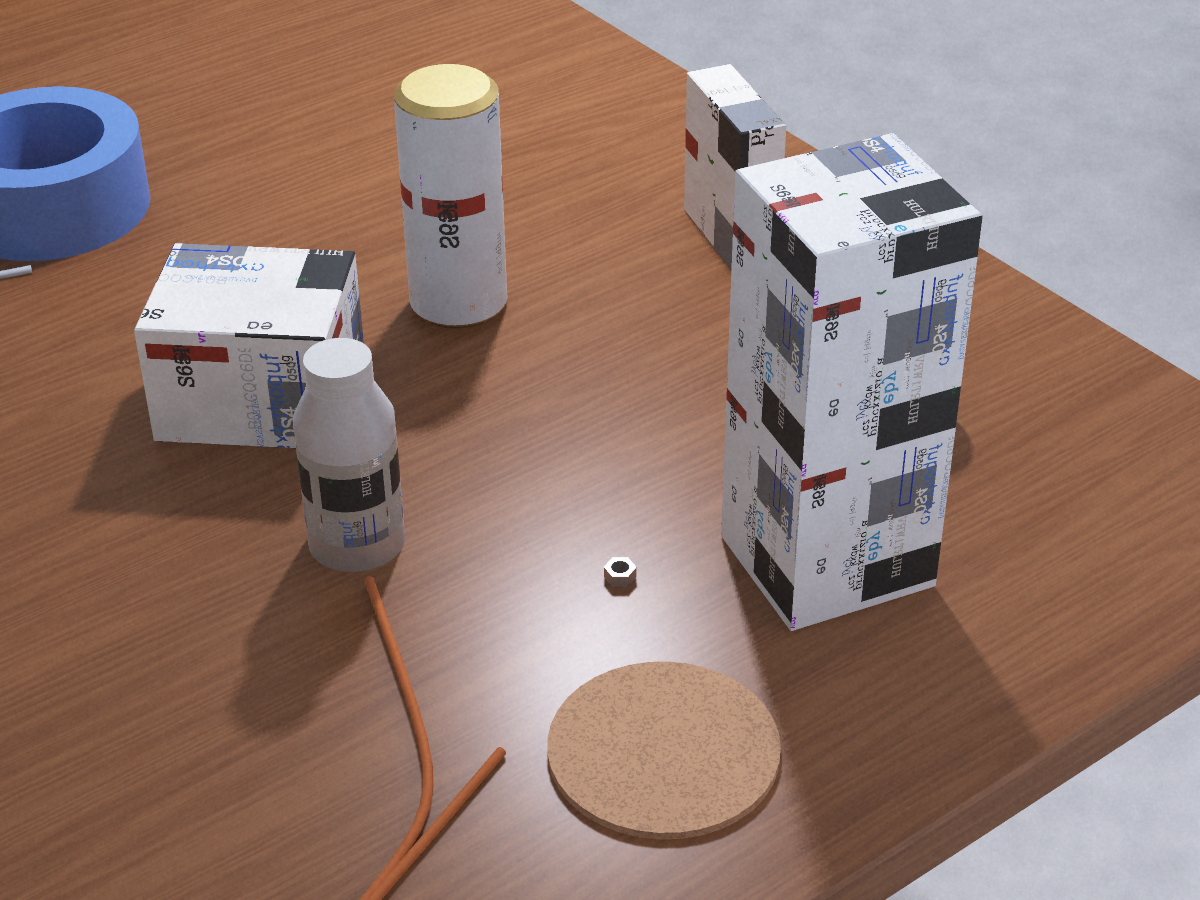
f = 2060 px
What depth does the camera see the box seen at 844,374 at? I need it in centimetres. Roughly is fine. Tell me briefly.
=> 84 cm or so.
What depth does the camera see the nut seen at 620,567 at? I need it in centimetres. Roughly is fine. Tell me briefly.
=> 95 cm or so.
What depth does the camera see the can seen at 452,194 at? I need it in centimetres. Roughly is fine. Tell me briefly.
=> 105 cm or so.
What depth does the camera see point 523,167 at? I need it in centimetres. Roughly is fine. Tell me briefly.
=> 124 cm or so.
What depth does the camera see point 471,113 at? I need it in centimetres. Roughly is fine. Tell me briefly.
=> 103 cm or so.
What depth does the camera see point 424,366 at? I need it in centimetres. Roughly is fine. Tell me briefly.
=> 108 cm or so.
